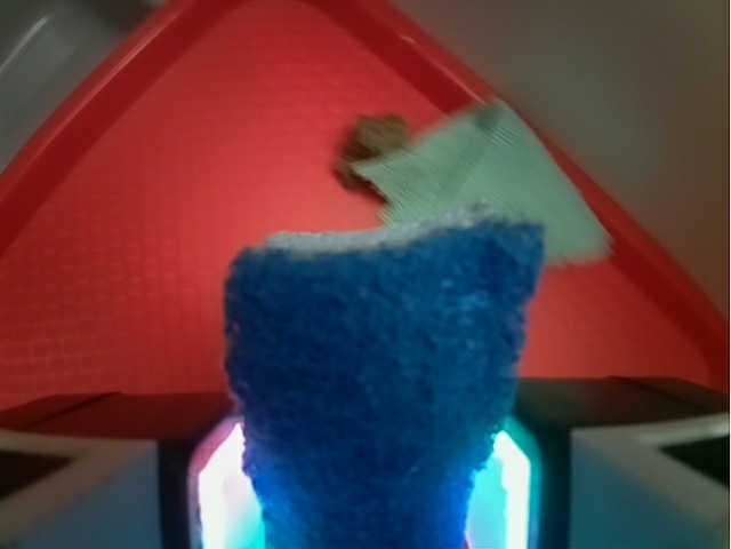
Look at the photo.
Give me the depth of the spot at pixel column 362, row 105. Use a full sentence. Seen from the camera, the spot at pixel column 362, row 105 lies at a depth of 0.196 meters.
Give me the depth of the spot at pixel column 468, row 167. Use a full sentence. Seen from the camera, the spot at pixel column 468, row 167 lies at a depth of 0.187 meters.
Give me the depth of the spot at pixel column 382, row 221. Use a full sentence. Seen from the camera, the spot at pixel column 382, row 221 lies at a depth of 0.194 meters.
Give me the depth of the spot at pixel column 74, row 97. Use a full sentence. Seen from the camera, the spot at pixel column 74, row 97 lies at a depth of 0.164 meters.
